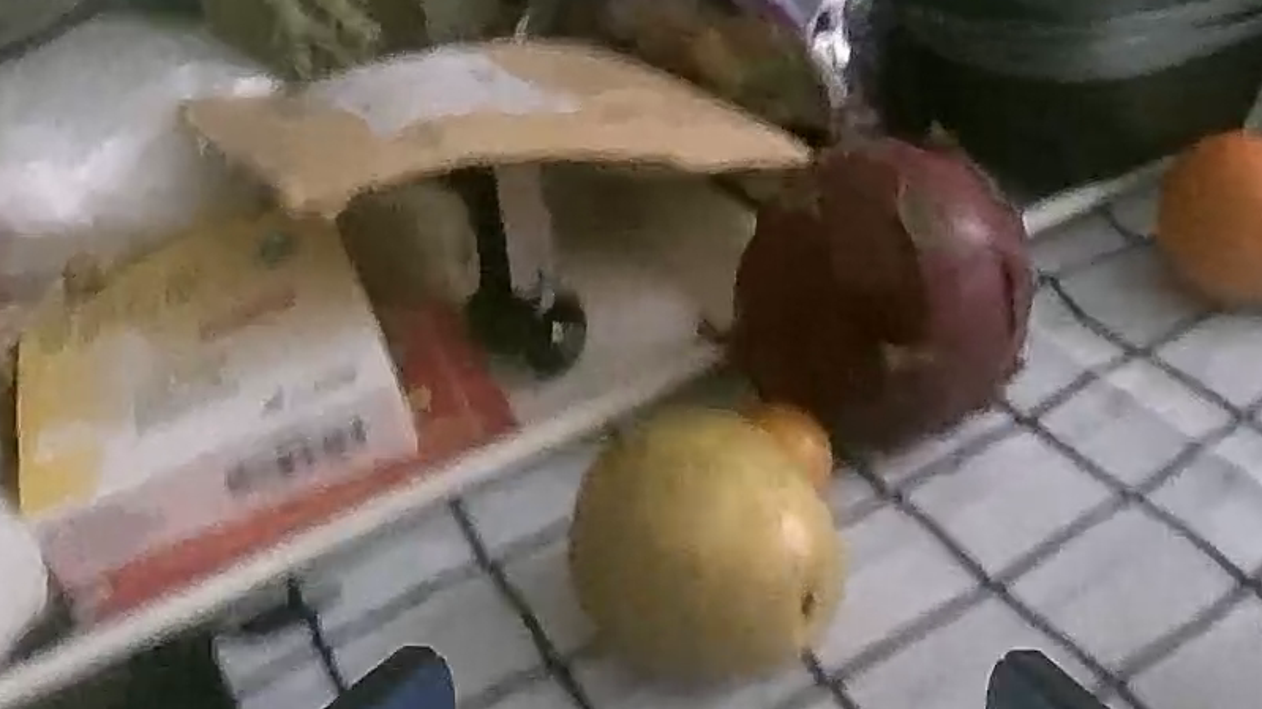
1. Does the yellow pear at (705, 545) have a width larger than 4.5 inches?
No.
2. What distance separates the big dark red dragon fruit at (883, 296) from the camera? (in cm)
About 26.6 centimeters.
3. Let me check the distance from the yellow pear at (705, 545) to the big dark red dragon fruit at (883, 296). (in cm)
About 7.7 centimeters.
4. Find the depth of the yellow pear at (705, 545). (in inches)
About 8.9 inches.
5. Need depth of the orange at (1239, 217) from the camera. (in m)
About 0.315 meters.
